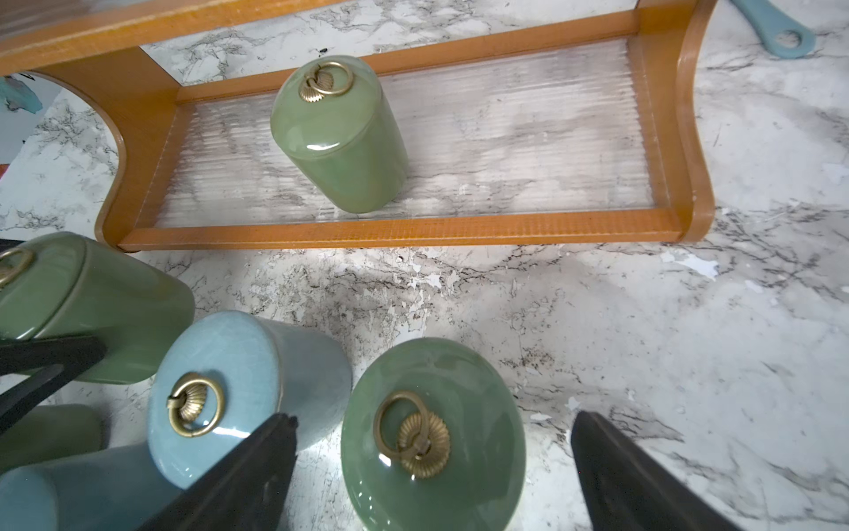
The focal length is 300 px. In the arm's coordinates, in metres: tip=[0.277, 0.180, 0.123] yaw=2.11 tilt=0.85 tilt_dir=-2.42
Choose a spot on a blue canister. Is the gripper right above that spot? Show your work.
Blue canister: pixel (246, 367)
Going straight down, the gripper lands at: (437, 426)
Gap right in the image ≈ -0.093 m
Gap up in the image ≈ 0.020 m
Image right, in the arm's axes = (cos(yaw), sin(yaw)) = (cos(2.11), sin(2.11)) = (-0.513, 0.858)
Image up, in the arm's axes = (-sin(yaw), cos(yaw)) = (-0.858, -0.513)
Move = gap right * image right + gap up * image up = -0.093 * (-0.513, 0.858) + 0.020 * (-0.858, -0.513) = (0.031, -0.090) m
New position = tip + move = (0.277, 0.180) + (0.031, -0.090) = (0.308, 0.090) m
Length of the move = sqrt(0.031^2 + (-0.090)^2) = 0.095 m
Lined up (within 0.02 m)? 0.095 >= 0.02, so no
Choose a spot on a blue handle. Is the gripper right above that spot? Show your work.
Blue handle: pixel (770, 23)
Going straight down, the gripper lands at: (437, 426)
Gap right in the image ≈ 0.253 m
Gap up in the image ≈ 0.266 m
Image right, in the arm's axes = (cos(yaw), sin(yaw)) = (cos(2.11), sin(2.11)) = (-0.513, 0.858)
Image up, in the arm's axes = (-sin(yaw), cos(yaw)) = (-0.858, -0.513)
Move = gap right * image right + gap up * image up = 0.253 * (-0.513, 0.858) + 0.266 * (-0.858, -0.513) = (-0.358, 0.081) m
New position = tip + move = (0.277, 0.180) + (-0.358, 0.081) = (-0.081, 0.261) m
Length of the move = sqrt((-0.358)^2 + 0.081^2) = 0.367 m
Lined up (within 0.02 m)? 0.367 >= 0.02, so no
